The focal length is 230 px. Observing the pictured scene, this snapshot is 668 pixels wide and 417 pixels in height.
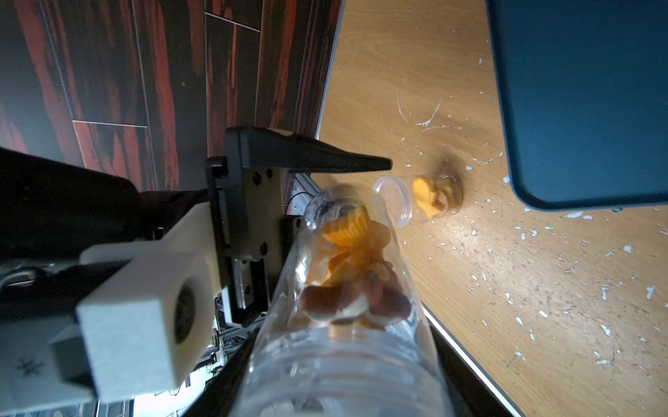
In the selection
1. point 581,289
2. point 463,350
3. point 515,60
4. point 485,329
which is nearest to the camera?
point 581,289

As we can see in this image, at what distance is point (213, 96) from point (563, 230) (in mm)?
663

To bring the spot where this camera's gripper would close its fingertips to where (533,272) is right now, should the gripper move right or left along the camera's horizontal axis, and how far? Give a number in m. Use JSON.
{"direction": "right", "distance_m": 0.234}

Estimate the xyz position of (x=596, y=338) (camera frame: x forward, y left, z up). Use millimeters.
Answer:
(241, -267, -128)

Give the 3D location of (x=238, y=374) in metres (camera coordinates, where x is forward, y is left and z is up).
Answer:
(0.076, 0.032, -0.051)

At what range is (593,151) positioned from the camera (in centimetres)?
23.0

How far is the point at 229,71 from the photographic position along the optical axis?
53.4 cm

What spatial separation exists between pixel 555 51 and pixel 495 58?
56 mm

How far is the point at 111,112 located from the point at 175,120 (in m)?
0.11

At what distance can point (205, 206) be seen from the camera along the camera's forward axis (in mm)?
124

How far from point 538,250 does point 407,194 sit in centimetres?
16.4

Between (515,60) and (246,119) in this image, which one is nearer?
(515,60)

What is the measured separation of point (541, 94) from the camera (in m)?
0.26

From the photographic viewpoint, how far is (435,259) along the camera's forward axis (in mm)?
385

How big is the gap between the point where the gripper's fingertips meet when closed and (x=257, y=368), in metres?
0.04

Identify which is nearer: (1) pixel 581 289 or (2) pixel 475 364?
(1) pixel 581 289

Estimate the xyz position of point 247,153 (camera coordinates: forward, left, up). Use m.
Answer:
(0.116, 0.044, 0.025)

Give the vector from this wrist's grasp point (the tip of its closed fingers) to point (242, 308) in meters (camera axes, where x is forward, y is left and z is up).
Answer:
(0.043, 0.057, -0.006)

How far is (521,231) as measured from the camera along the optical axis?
0.29 m

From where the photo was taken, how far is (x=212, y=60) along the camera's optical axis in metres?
0.51

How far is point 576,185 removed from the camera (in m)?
0.24

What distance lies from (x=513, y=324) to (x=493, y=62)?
12.36 inches

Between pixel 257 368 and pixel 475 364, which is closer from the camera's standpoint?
pixel 257 368

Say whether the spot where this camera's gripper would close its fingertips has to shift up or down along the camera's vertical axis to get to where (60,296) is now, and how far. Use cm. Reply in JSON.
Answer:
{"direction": "up", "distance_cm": 2.9}

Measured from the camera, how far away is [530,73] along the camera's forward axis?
26.4 cm

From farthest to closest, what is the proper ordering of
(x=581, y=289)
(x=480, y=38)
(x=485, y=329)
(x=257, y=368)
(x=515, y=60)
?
(x=485, y=329) > (x=480, y=38) > (x=515, y=60) > (x=581, y=289) > (x=257, y=368)

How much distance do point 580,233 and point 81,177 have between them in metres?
0.41
